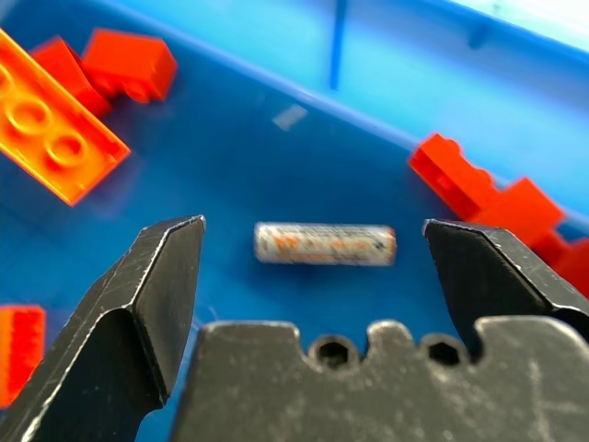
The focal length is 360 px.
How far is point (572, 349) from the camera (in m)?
0.05
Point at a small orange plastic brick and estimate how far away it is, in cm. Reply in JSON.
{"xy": [51, 135], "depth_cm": 13.1}
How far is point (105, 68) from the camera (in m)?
0.14
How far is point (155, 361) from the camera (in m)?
0.07
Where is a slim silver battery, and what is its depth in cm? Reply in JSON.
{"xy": [281, 243], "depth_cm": 12.6}
